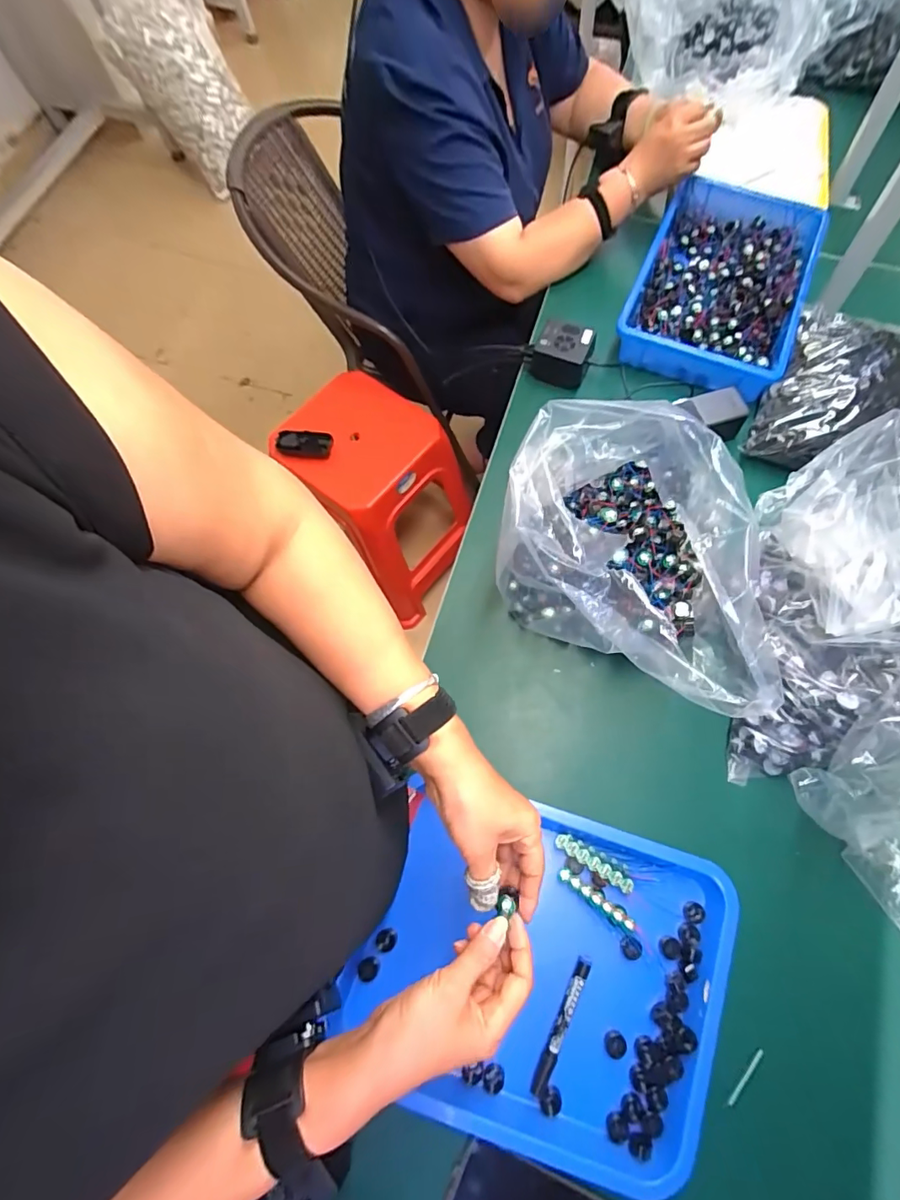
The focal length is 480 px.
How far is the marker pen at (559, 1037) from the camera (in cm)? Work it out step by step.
Opposite edges: (584, 960), (534, 1098)
Actual span across the line of sight ≈ 14.7 cm
Apparent span = √((584 - 534)² + (1098 - 960)²) = 147 px
Distance = focal length × actual span / apparent span = 480 × 14.7 / 147 = 48.0 cm
